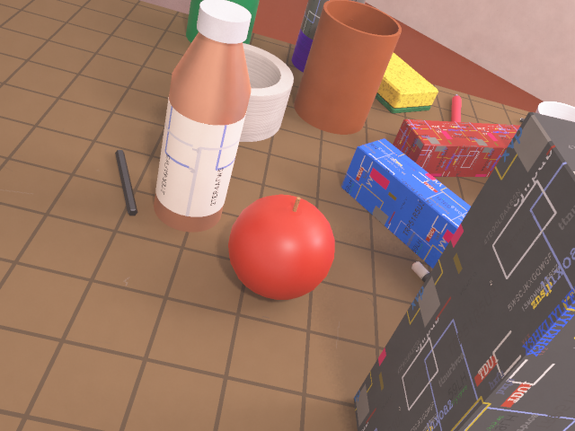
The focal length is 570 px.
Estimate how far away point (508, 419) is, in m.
0.214
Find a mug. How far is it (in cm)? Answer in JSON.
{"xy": [345, 65], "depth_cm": 51.7}
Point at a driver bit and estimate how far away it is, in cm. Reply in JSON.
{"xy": [126, 183], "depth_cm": 41.9}
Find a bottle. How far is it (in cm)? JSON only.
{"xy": [204, 119], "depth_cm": 34.6}
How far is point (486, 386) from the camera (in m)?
0.206
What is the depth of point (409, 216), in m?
0.448
